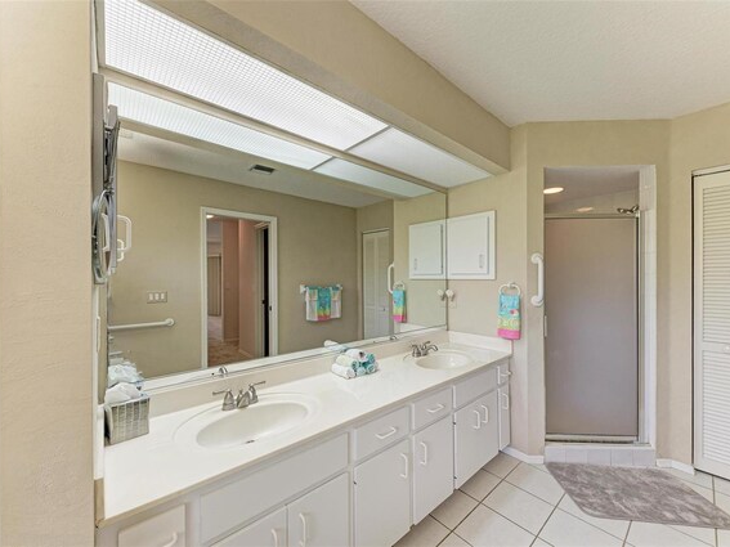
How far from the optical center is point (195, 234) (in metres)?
1.52

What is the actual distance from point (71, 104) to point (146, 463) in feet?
3.24

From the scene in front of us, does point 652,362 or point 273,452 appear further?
point 652,362

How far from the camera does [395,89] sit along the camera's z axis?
1474 millimetres

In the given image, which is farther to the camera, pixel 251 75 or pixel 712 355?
pixel 712 355

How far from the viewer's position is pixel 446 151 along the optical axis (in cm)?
196

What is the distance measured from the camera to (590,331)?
2.47 m

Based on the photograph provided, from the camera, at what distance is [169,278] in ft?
4.70

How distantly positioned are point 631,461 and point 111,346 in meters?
3.27

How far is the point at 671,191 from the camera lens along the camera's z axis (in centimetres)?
223

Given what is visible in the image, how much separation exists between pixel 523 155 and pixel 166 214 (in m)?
2.32

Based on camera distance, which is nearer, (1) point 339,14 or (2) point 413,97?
(1) point 339,14

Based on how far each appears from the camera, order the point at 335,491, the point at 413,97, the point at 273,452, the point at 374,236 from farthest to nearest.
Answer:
the point at 374,236, the point at 413,97, the point at 335,491, the point at 273,452

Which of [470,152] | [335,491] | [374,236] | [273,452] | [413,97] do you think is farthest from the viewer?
[374,236]

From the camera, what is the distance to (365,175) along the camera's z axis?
7.18 ft

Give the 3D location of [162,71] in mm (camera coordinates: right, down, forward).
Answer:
(-773, -774, 1184)

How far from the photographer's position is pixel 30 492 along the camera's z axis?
631 mm

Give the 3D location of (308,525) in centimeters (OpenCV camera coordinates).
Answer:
(-21, 91, 113)

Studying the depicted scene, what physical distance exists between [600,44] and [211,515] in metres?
2.52

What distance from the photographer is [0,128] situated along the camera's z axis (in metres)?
0.61

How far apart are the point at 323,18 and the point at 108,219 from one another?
41.6 inches

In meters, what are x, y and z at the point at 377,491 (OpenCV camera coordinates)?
(0.06, 0.96, 1.37)

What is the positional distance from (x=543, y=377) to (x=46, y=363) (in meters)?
2.64
